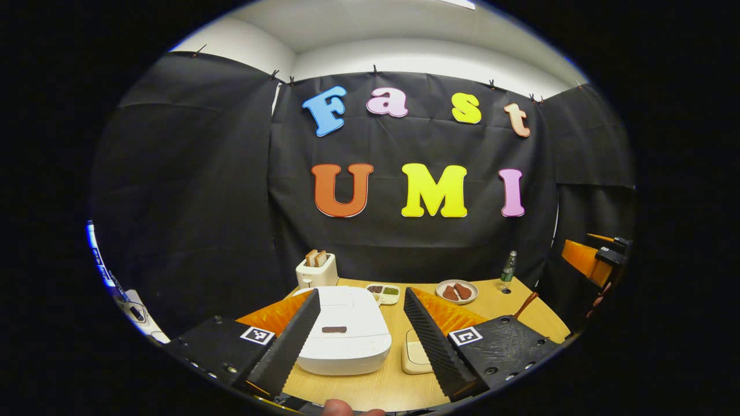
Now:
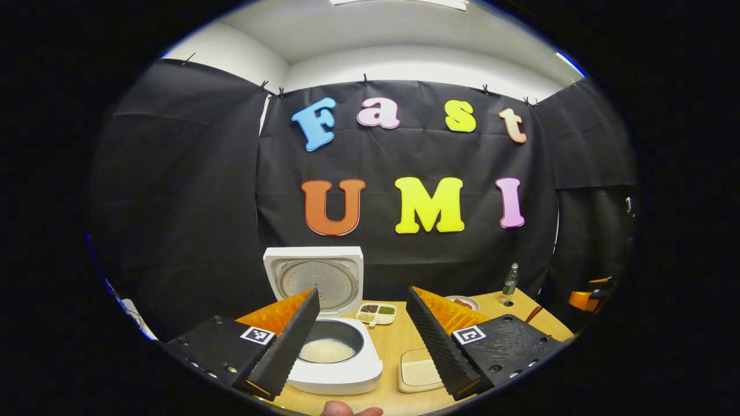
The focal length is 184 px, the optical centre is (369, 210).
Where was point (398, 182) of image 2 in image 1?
[404, 168]
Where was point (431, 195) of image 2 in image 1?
[436, 181]
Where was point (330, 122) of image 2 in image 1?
[341, 110]
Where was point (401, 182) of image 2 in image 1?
[408, 167]
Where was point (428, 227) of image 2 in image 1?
[432, 212]
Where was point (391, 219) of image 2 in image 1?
[397, 202]
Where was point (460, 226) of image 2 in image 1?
[463, 212]
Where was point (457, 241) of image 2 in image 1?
[460, 226]
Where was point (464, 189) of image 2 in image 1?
[468, 177]
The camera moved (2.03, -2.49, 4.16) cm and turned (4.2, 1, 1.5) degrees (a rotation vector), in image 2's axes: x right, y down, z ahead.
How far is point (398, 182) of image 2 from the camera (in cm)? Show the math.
Match in image 1: (404, 168)
Lens distortion: small
Corrected for the turn = (404, 168) rotated by (-4.2, -1, -1.5) degrees = (399, 181)
Shift in x = 399 − 398 = 1 px, too small to triangulate
Depth by eye ≈ 85.0 cm
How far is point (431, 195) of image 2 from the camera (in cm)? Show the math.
Match in image 1: (436, 181)
Lens distortion: small
Corrected for the turn = (436, 181) rotated by (-4.2, -1, -1.5) degrees = (431, 193)
Shift in y = 193 − 195 = -2 px, too small to triangulate
Depth by eye ≈ 83.8 cm
